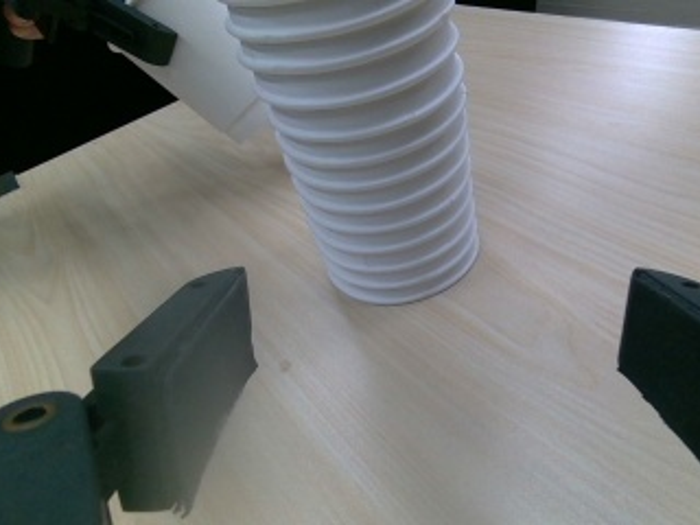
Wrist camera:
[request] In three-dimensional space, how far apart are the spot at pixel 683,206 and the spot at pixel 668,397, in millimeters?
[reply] Between the spot at pixel 683,206 and the spot at pixel 668,397, the distance is 206mm.
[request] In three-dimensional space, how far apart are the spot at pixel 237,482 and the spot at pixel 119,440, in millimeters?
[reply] Between the spot at pixel 237,482 and the spot at pixel 119,440, the distance is 145mm.
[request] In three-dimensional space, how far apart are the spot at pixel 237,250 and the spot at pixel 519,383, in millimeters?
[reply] Between the spot at pixel 237,250 and the spot at pixel 519,383, the distance is 191mm.
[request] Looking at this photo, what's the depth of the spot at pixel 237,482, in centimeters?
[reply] Along the camera's viewing axis, the spot at pixel 237,482 is 19.3cm out.
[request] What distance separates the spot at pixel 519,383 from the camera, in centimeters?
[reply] In camera coordinates, the spot at pixel 519,383 has a depth of 19.0cm.
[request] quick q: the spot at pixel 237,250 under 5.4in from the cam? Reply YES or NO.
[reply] NO.
